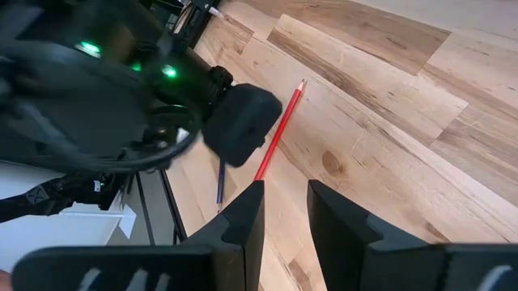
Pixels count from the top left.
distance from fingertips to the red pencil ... 0.235 m.
